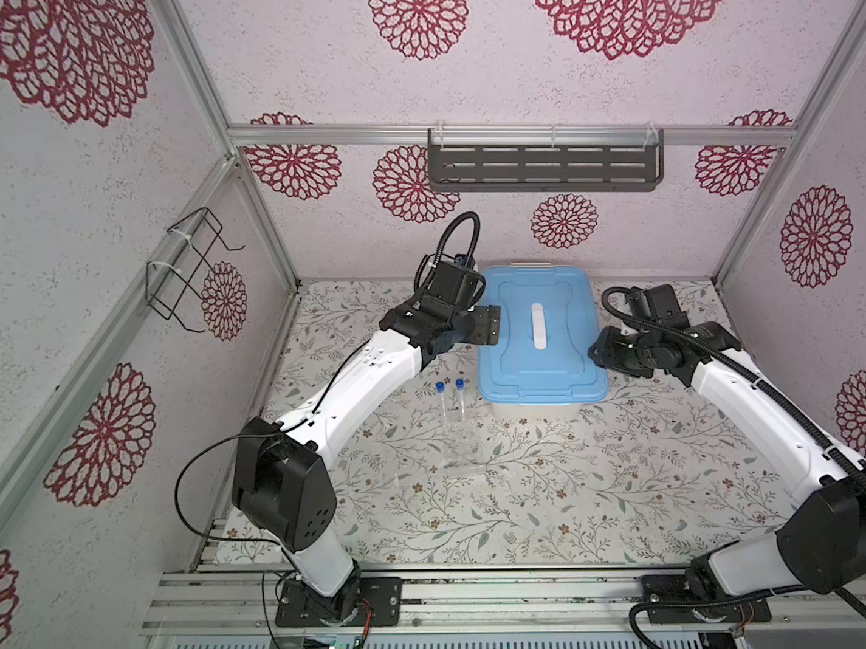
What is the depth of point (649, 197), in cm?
110.0
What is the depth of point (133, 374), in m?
0.720
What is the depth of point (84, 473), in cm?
63.4
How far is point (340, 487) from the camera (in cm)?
88.5
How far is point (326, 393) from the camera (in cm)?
49.8
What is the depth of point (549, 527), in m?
0.836
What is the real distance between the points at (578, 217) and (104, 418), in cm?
101.6
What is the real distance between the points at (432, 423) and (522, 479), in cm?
22.5
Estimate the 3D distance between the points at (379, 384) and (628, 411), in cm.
64.8
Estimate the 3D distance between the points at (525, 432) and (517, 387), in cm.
17.6
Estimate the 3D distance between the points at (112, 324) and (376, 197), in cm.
59.1
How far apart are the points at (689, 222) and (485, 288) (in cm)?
72.6
